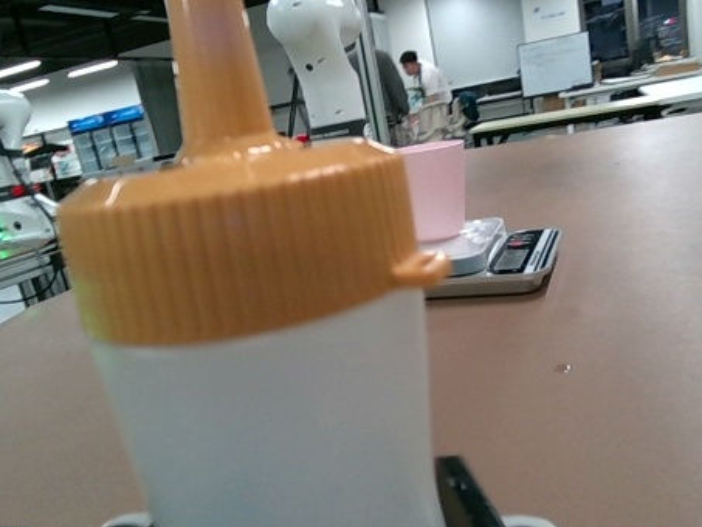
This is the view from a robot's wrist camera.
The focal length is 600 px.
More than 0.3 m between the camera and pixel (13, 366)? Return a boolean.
true
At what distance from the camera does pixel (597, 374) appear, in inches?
12.9
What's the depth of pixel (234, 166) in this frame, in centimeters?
8.4
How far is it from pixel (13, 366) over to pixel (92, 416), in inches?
7.6
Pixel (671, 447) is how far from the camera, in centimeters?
25.2
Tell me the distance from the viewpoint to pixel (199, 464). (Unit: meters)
0.092
